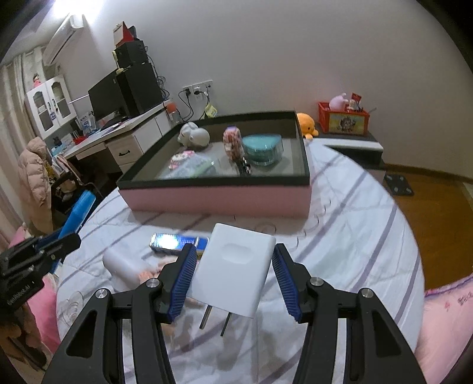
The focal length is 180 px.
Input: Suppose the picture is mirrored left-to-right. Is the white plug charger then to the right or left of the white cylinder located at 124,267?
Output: left
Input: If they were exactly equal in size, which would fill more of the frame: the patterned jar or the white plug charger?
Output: the white plug charger
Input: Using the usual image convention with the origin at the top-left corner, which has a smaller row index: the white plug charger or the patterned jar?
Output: the patterned jar
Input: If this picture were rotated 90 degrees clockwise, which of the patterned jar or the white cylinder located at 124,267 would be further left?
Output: the white cylinder
